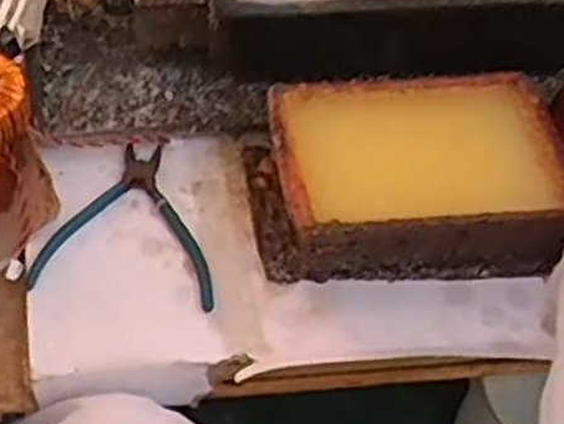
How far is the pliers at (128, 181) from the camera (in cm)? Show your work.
Edges: (24, 278), (212, 278)
True size across the line of sight ≈ 13.8 cm
Apparent size = 212 − 24 = 188 px
Focal length ≈ 890 px
Depth = focal length × true size ÷ apparent size = 890 × 13.8 ÷ 188 = 65.3 cm
